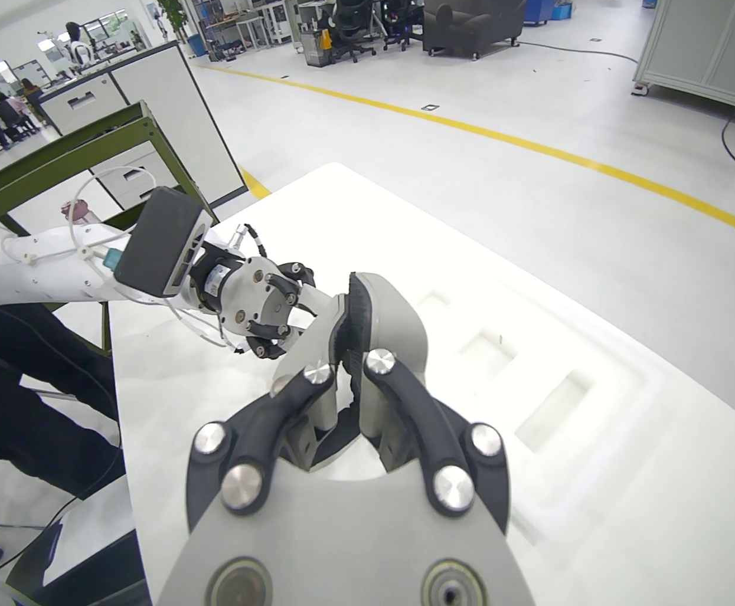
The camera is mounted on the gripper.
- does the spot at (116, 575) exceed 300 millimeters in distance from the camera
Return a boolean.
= True
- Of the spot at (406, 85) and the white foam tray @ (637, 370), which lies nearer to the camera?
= white foam tray @ (637, 370)
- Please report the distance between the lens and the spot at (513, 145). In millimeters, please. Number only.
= 1760
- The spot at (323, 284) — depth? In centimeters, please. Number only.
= 46
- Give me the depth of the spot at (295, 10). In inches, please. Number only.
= 147
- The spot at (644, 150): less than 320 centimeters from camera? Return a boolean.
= True
